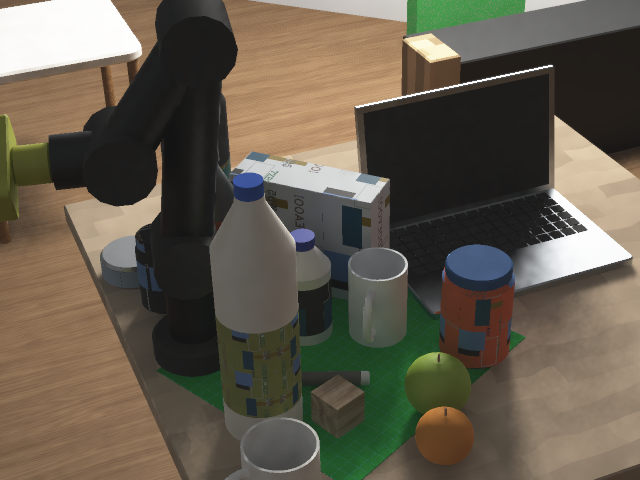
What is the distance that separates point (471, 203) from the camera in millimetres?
1638

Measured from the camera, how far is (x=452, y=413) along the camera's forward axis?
1.217 meters

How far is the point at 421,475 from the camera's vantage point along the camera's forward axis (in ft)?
4.007

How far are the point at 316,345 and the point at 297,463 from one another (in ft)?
0.746

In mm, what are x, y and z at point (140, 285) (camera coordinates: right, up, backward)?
(-227, -58, -1460)

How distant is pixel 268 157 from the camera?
148.9cm

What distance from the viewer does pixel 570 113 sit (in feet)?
10.186

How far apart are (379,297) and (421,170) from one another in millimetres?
287

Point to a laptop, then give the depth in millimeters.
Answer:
(479, 183), 1631 millimeters

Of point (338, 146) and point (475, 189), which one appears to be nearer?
point (475, 189)

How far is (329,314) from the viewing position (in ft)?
4.611

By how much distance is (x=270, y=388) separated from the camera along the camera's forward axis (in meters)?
1.221

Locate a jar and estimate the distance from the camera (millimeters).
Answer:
[477, 305], 1305 millimeters

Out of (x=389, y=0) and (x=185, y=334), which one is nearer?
(x=185, y=334)

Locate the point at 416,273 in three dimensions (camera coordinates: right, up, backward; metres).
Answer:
(0.126, -0.044, -1.509)

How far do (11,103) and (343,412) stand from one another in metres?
2.619

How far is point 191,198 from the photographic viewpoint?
49.31 inches

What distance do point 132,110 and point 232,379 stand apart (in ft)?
0.989

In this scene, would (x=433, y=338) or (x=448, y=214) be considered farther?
(x=448, y=214)
